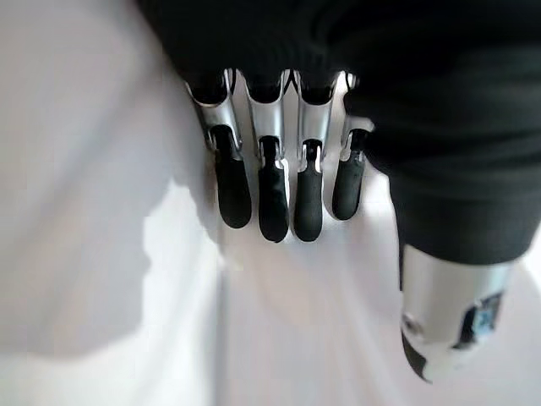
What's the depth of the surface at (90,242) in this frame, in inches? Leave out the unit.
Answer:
3.0
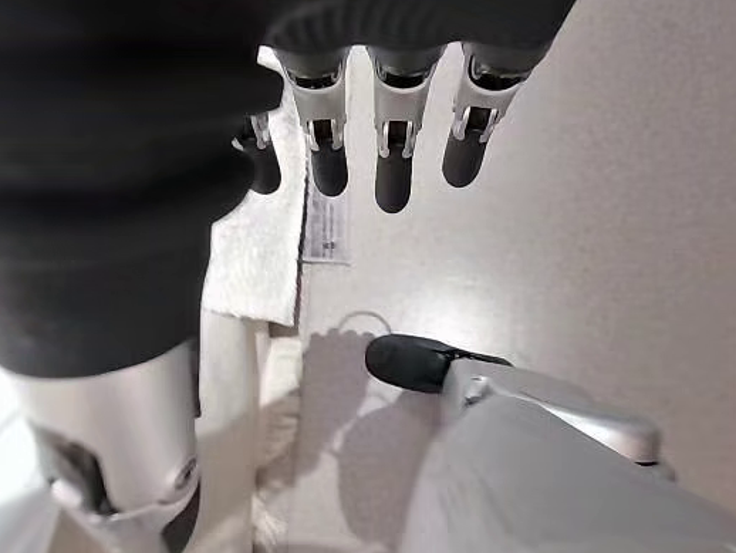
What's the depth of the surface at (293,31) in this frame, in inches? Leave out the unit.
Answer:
2.9
